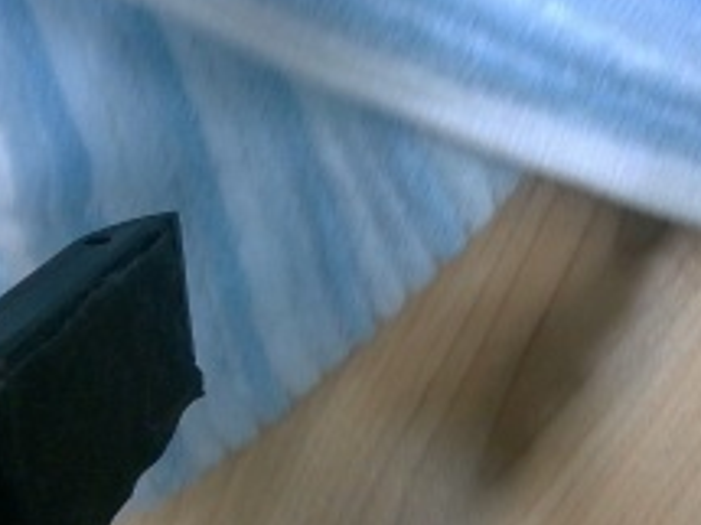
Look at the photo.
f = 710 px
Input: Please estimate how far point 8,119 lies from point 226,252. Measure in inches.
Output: 1.7
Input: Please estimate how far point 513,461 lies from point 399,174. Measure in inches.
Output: 2.4
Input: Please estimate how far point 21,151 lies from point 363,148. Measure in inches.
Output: 2.4
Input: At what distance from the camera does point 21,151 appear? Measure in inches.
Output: 5.2
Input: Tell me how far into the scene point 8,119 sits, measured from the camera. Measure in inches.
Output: 5.1
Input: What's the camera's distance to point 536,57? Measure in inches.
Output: 4.5
